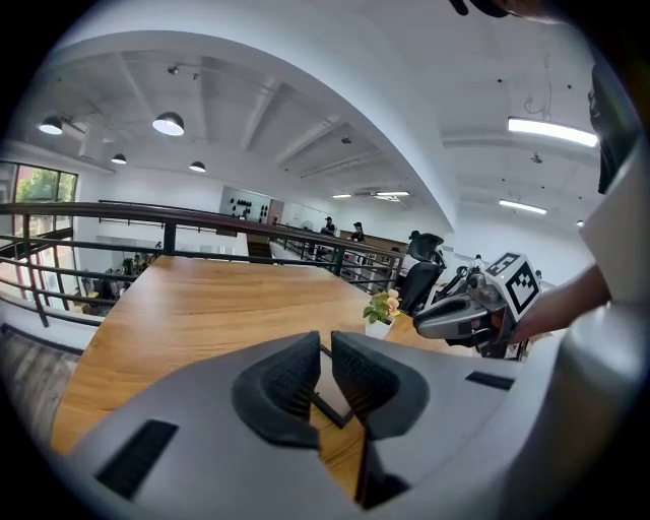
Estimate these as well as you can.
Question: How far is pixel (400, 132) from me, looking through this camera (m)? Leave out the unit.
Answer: 1.43

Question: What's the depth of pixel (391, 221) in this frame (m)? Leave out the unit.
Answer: 5.25

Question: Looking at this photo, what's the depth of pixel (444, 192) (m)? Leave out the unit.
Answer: 2.76

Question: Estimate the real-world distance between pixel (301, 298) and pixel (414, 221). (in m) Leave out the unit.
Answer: 5.53

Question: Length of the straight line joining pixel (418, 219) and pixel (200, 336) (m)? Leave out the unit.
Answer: 5.90

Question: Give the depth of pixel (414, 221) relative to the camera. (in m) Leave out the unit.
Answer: 4.83

